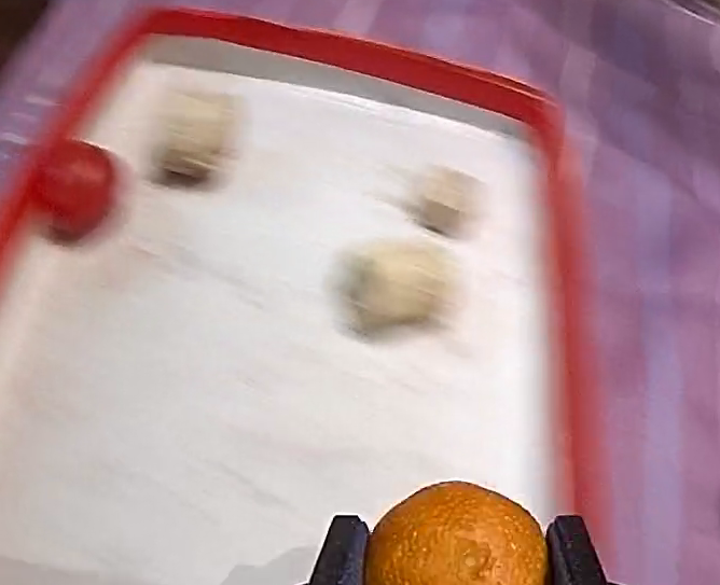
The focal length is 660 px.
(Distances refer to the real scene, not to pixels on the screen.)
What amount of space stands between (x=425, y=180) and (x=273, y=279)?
0.072 m

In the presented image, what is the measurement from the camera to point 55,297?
0.222m

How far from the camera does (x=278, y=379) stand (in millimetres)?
216

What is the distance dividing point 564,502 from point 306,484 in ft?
0.281

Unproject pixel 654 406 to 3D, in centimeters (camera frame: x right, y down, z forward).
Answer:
(11.2, 4.3, 23.2)

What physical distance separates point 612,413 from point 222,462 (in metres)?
0.140

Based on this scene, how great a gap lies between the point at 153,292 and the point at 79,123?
0.086 metres

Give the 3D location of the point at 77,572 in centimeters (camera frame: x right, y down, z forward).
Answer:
(-8.5, 7.8, 16.8)

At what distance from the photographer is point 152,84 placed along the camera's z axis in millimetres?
297

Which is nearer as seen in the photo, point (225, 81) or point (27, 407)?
point (27, 407)

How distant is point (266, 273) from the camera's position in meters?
0.241

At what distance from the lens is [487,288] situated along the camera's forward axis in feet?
0.837

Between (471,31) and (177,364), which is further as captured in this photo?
(471,31)

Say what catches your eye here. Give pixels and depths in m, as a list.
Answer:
- red-rimmed white tray (204,25): 0.292 m
- red fruit (75,190): 0.224 m

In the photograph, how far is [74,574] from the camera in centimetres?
16.8

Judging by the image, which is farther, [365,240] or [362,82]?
[362,82]

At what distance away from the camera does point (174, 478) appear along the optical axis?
19.1 centimetres

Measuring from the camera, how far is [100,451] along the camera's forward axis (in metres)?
0.192
